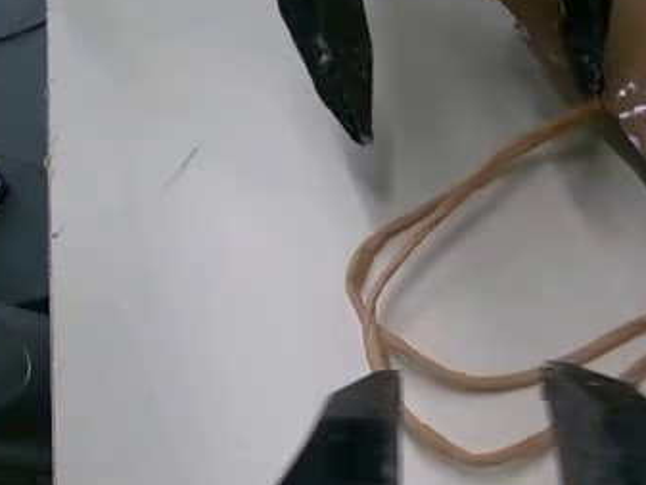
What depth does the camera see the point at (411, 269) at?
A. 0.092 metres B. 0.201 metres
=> B. 0.201 metres
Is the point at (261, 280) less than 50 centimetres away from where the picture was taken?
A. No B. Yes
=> B. Yes
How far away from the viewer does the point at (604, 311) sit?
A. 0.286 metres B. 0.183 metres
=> B. 0.183 metres
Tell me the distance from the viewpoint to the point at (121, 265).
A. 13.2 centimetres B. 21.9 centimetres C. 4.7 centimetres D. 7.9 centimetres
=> B. 21.9 centimetres
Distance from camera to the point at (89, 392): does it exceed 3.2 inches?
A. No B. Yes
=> B. Yes
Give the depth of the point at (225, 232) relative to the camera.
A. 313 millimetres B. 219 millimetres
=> B. 219 millimetres
